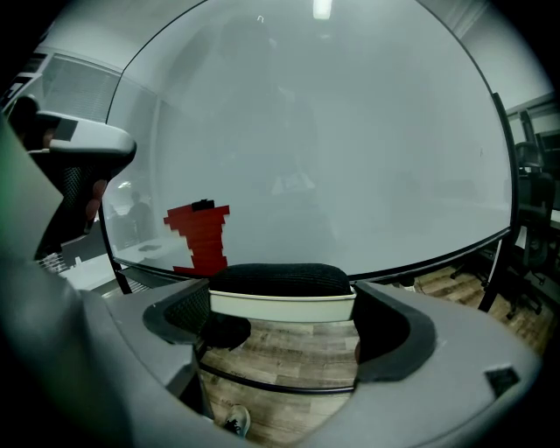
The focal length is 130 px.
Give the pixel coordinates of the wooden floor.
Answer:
[289,354]

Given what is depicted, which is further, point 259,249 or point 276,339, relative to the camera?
point 276,339

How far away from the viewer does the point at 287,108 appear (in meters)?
0.10

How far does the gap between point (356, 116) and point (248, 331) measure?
3.328 ft

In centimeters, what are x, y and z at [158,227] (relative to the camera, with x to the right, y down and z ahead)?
(-17.9, 0.7, 15.4)

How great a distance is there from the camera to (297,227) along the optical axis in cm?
11.6

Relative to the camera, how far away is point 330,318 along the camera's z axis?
80 millimetres

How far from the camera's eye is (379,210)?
0.10 metres

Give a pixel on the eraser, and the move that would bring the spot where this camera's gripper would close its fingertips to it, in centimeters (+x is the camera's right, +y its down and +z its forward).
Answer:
[278,297], offset (0.6, -0.2, -2.5)

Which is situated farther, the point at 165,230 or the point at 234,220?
the point at 165,230

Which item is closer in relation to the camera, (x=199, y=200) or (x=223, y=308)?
(x=223, y=308)

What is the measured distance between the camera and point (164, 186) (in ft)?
0.46

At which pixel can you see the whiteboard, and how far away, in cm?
[332,131], 9.5 cm

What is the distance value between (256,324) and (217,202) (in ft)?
3.31

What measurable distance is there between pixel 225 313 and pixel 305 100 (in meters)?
0.20

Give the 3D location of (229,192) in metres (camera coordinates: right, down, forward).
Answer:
(-0.050, -0.029, 0.122)

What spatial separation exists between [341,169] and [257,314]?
13.1 centimetres

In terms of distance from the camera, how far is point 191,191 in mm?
131

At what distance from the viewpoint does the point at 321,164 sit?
102 mm

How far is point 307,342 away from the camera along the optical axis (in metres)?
0.63
